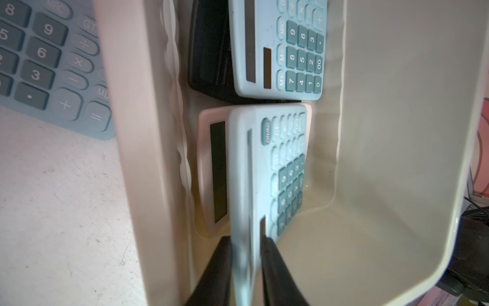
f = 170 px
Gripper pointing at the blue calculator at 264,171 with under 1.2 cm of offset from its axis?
no
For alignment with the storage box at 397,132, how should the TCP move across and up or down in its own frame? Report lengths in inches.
Shift 5.8 in to the right and 1.1 in up.
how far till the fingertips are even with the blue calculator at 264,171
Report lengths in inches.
Roughly 1.2 in.
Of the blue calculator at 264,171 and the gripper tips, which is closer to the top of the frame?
The blue calculator at 264,171 is nearer the top of the frame than the gripper tips.
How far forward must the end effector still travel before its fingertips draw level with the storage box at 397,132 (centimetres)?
9.3 cm.
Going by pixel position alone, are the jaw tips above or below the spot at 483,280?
The jaw tips appear above the spot at 483,280 in the photo.
